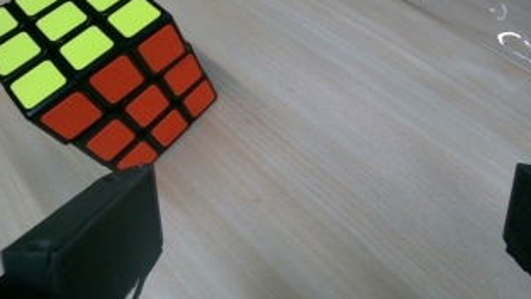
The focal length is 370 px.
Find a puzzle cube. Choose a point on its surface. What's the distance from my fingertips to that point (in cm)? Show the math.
Where the fingertips would meet: at (328, 172), depth ≈ 11.2 cm
Puzzle cube: at (82, 45), depth ≈ 12.1 cm
Forward = object depth − fingertip depth = 12.1 − 11.2 = 0.9 cm
Right of the fingertips ≈ -8.1 cm
Down from the fingertips ≈ -4.2 cm
Distance = √(forward² + right² + down²) = √(0.9² + (-8.1)² + (-4.2)²) = 9.2 cm
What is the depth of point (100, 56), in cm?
11.9
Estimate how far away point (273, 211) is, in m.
0.15
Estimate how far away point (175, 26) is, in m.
0.13
